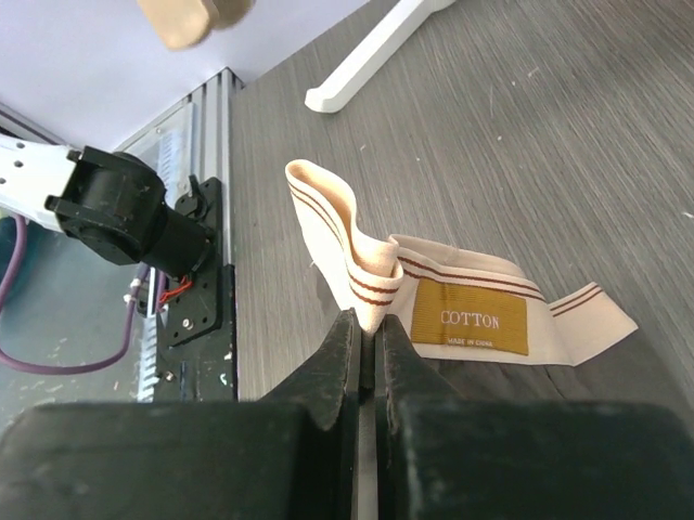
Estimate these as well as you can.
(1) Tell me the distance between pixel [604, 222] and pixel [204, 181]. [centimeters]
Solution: Looks like 45.5 centimetres.
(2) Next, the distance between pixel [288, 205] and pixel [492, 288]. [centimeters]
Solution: My estimate is 33.9 centimetres.
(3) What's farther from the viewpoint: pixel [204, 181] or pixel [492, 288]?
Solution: Pixel [204, 181] is further.
